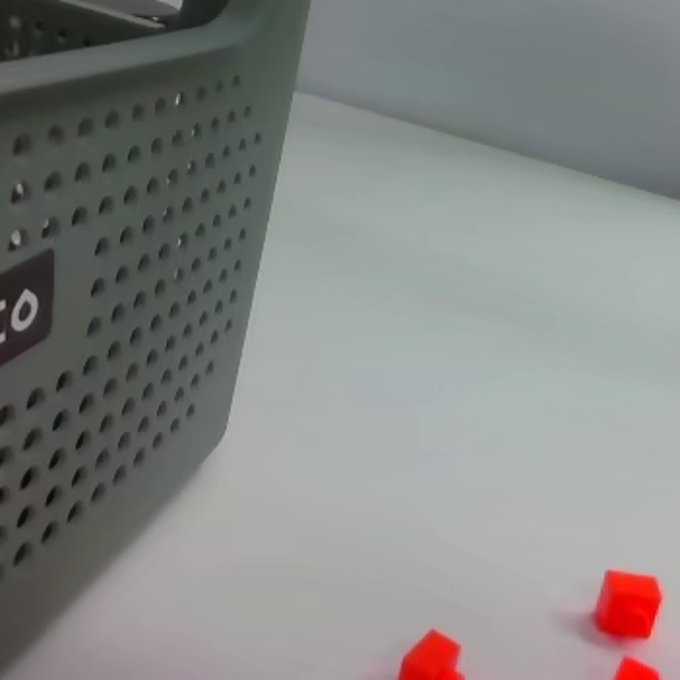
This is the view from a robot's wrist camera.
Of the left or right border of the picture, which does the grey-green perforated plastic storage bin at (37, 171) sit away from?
right
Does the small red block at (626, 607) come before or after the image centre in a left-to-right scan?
after
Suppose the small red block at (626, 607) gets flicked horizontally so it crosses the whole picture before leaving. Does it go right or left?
left
